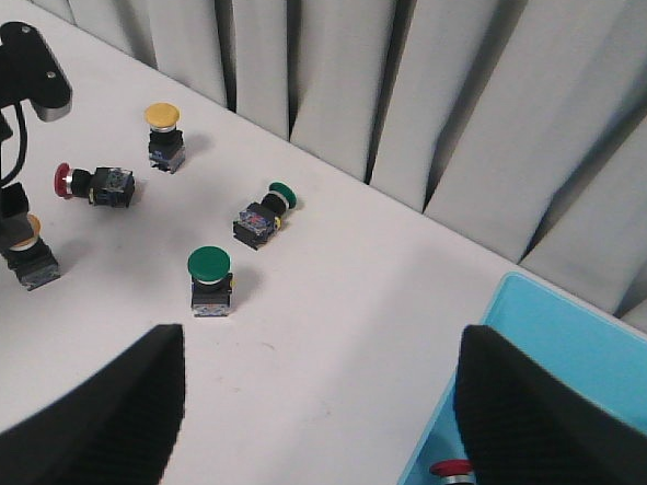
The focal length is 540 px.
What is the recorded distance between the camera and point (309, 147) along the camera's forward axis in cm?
69.5

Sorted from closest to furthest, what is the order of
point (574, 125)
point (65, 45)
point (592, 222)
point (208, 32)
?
point (574, 125), point (592, 222), point (208, 32), point (65, 45)

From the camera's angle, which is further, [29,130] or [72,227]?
[29,130]

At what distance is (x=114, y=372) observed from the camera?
90 millimetres

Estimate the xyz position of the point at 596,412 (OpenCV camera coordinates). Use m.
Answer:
(0.041, 0.025, 0.082)

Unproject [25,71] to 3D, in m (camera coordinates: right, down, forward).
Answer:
(-0.193, -0.111, 0.349)

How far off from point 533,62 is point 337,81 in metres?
0.209

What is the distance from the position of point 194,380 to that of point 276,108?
0.353 meters

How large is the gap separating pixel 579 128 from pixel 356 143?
25.3 centimetres

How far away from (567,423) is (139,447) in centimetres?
6.6

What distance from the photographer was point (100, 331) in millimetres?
517

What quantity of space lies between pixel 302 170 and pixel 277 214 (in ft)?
0.329

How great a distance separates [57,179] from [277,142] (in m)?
0.265

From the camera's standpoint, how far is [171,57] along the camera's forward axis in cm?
73.5

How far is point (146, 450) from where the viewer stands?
0.303 feet

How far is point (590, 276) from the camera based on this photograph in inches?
22.64

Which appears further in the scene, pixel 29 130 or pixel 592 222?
pixel 29 130

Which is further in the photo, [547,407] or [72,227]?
[72,227]

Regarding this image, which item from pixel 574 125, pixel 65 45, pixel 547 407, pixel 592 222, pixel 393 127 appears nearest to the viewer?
pixel 547 407

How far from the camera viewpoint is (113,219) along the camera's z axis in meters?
0.599

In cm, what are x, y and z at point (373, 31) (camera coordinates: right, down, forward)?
(4.8, -20.1, 51.1)

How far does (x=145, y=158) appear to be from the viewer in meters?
0.661

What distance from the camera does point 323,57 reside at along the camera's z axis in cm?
56.4
